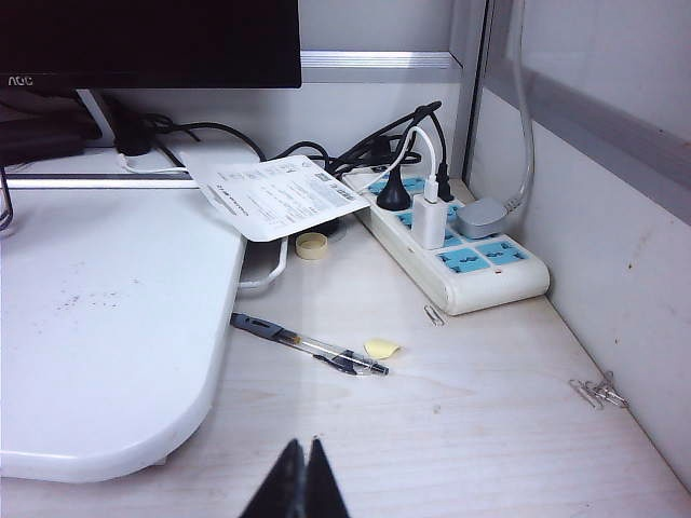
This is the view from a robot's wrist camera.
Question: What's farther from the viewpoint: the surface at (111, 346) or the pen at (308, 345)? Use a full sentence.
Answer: Seen from the camera, of the surface at (111, 346) and the pen at (308, 345) the further one is the pen at (308, 345).

